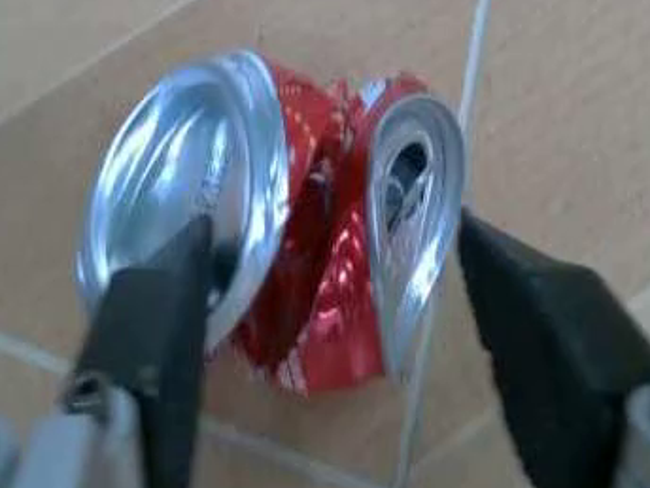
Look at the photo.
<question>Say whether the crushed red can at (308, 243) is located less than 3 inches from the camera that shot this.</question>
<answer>No</answer>
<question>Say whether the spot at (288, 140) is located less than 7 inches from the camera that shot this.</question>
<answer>Yes</answer>
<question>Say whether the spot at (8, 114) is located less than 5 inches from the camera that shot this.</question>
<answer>No</answer>
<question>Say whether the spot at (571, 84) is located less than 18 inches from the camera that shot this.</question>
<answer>Yes</answer>
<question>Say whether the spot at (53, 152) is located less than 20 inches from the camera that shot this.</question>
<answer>Yes</answer>
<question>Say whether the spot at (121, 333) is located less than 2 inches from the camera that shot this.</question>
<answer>No</answer>
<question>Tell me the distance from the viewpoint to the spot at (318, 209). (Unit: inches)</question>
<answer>5.9</answer>
